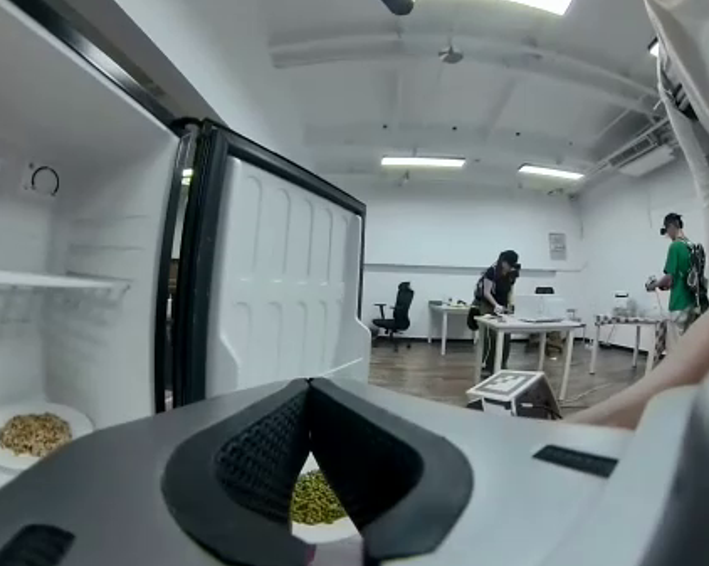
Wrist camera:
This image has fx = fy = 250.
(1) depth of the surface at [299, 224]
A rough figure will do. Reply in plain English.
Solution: Its depth is about 0.4 m.
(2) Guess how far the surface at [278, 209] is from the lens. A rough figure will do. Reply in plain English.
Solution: It's about 0.4 m away.
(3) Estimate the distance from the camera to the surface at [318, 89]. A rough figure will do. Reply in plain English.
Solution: Estimated at 2.6 m.
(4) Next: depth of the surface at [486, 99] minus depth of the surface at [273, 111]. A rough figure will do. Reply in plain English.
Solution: Around 0.4 m deeper.
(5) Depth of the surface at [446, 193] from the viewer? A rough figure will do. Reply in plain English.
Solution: Its depth is about 4.6 m.
